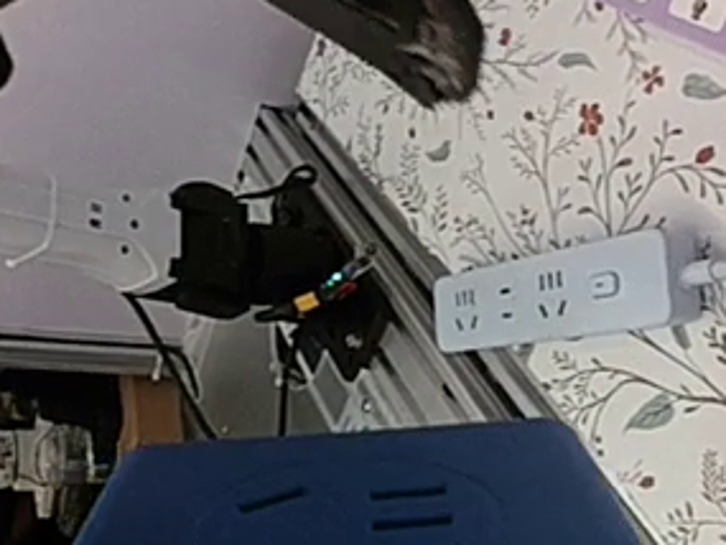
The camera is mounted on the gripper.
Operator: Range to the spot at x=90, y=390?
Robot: That's 97.9 cm.
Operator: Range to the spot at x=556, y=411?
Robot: That's 45.8 cm.
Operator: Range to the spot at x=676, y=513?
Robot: That's 37.5 cm.
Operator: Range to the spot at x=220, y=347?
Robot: That's 85.4 cm.
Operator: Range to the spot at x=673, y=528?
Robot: That's 37.4 cm.
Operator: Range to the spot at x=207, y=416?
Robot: That's 87.2 cm.
